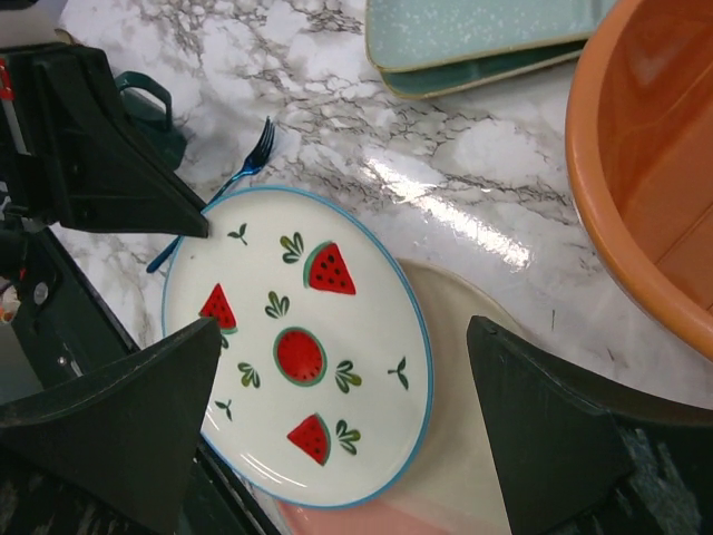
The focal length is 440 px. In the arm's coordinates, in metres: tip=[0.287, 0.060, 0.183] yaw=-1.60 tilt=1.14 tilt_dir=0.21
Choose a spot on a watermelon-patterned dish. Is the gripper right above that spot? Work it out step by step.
Watermelon-patterned dish: pixel (318, 412)
Spot straight below the gripper: (433, 340)
Gap right in the picture ~ -0.084 m
Gap up in the picture ~ -0.041 m
Picture right, in the arm's axes = (cos(yaw), sin(yaw)) = (cos(-1.60), sin(-1.60)) = (-0.029, -1.000)
Picture up, in the arm's axes = (-sin(yaw), cos(yaw)) = (1.000, -0.029)
Move = gap right * picture right + gap up * picture up = -0.084 * (-0.029, -1.000) + (-0.041) * (1.000, -0.029) = (-0.039, 0.085) m
Goal = tip + move = (0.287, 0.060) + (-0.039, 0.085) = (0.248, 0.145) m
Distance to move = sqrt((-0.039)**2 + 0.085**2) = 0.094 m
Lined up (within 0.02 m)? 0.094 >= 0.02, so no
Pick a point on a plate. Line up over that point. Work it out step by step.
Plate: pixel (412, 33)
Spot straight below the gripper: (433, 340)
Gap right in the picture ~ -0.016 m
Gap up in the picture ~ 0.226 m
Picture right, in the arm's axes = (cos(yaw), sin(yaw)) = (cos(-1.60), sin(-1.60)) = (-0.029, -1.000)
Picture up, in the arm's axes = (-sin(yaw), cos(yaw)) = (1.000, -0.029)
Move = gap right * picture right + gap up * picture up = -0.016 * (-0.029, -1.000) + 0.226 * (1.000, -0.029) = (0.226, 0.009) m
Goal = tip + move = (0.287, 0.060) + (0.226, 0.009) = (0.513, 0.069) m
Distance to move = sqrt(0.226**2 + 0.009**2) = 0.226 m
Lined up before the move (within 0.02 m)? 0.226 >= 0.02, so no
